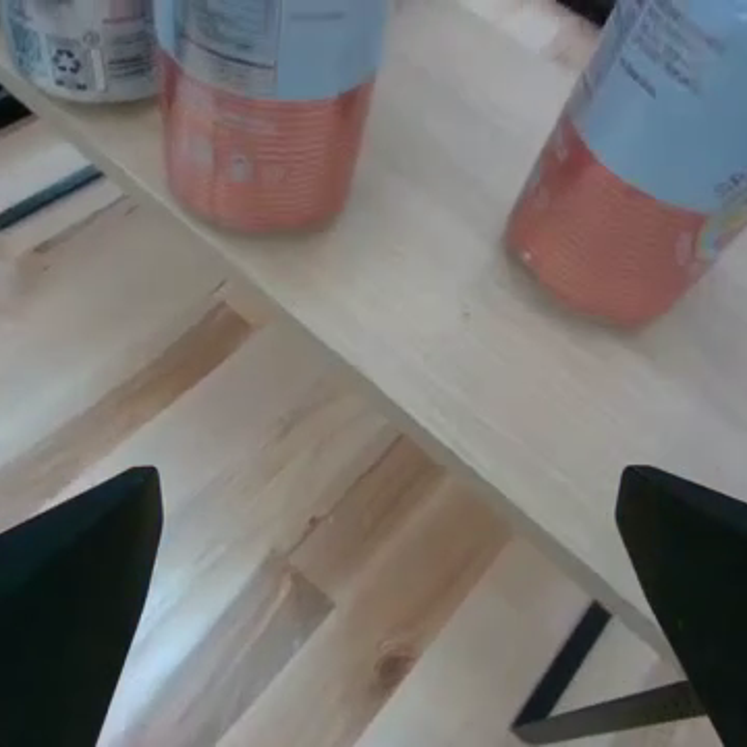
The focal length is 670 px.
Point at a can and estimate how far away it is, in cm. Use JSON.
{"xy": [266, 61], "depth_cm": 16.5}
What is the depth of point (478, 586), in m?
0.329
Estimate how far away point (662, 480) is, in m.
0.098
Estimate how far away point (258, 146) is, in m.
0.186
